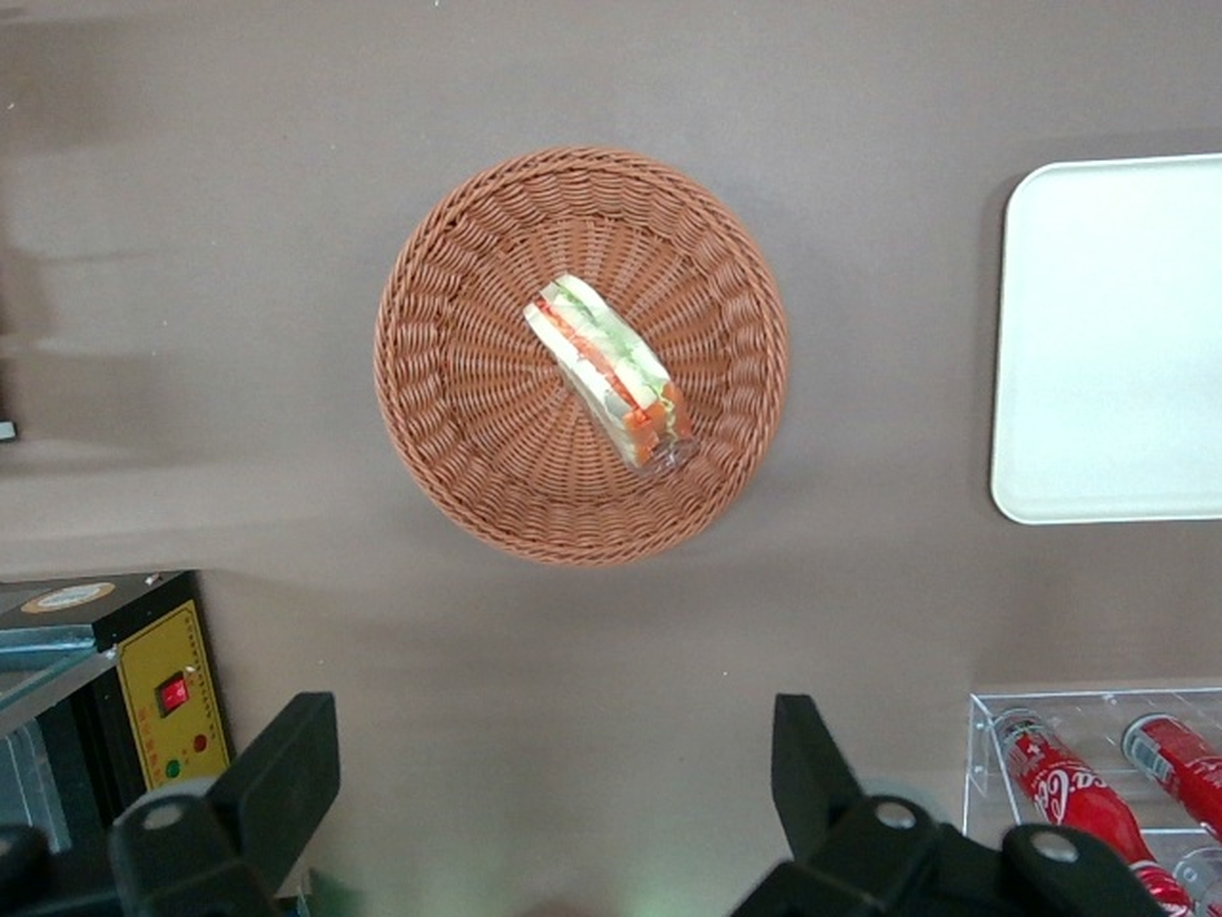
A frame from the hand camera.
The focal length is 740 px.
Set down on a tray, which would leave less free space on it, the sandwich or the basket seen at column 449, row 438?
the basket
Of the right or left border of the picture, which does the tray seen at column 1117, row 342 sit nearer to?
right
If only a small saucer is free to put one down on, which would fit on it less easily, the sandwich or the basket seen at column 449, row 438?
the basket
